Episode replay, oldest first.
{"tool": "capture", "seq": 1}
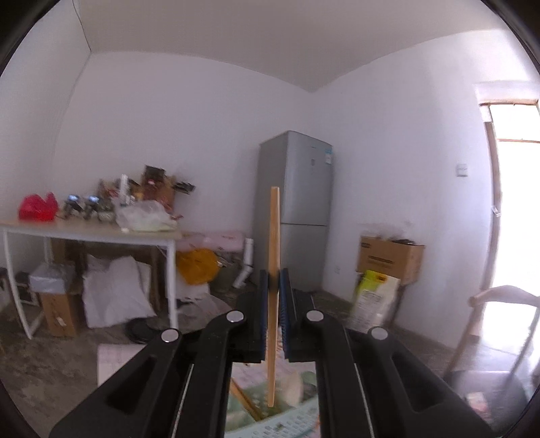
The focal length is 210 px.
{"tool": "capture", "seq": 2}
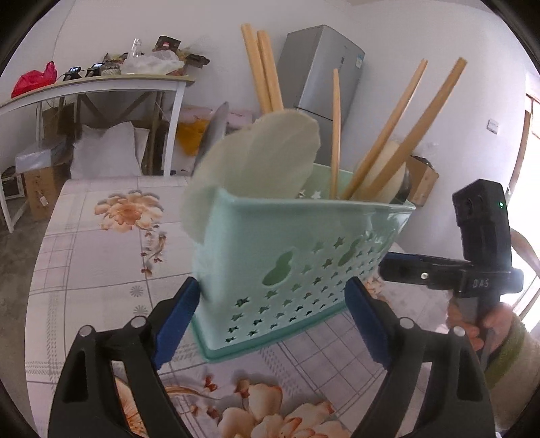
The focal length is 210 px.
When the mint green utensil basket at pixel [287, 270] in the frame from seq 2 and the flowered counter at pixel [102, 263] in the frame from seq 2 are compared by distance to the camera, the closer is the mint green utensil basket.
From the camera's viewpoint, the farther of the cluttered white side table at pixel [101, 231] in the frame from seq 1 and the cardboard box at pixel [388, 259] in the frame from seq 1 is the cardboard box.
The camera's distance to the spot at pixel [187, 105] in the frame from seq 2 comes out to 1.54 metres.
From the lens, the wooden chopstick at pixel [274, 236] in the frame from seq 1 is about 0.14 metres away.
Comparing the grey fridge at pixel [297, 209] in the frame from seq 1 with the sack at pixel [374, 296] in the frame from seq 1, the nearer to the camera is the sack.
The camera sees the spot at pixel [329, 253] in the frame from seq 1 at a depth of 2.13 metres.
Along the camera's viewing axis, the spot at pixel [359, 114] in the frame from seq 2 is 1.63 metres out.
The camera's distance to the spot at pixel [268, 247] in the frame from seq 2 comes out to 0.08 metres.
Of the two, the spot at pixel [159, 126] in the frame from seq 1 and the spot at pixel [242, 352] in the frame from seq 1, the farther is the spot at pixel [159, 126] in the frame from seq 1.
